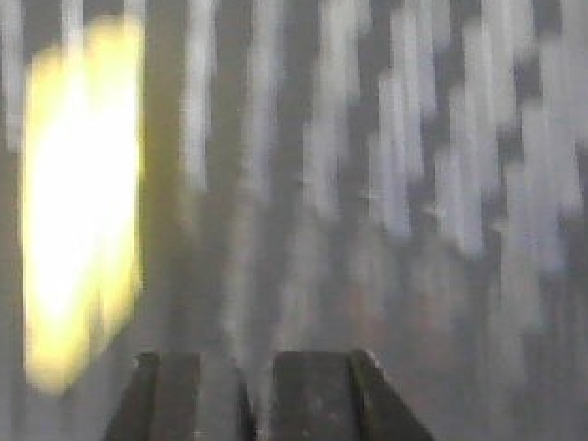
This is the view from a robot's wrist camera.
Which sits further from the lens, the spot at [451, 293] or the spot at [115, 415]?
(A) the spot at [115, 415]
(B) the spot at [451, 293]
B
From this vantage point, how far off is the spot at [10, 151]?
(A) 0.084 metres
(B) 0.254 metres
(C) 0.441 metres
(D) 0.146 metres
B
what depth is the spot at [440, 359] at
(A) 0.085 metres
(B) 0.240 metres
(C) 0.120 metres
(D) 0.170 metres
B
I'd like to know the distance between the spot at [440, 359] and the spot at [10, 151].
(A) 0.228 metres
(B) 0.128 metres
B
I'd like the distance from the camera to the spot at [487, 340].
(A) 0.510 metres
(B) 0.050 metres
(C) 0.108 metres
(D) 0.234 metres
D
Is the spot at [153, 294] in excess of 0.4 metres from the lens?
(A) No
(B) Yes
A
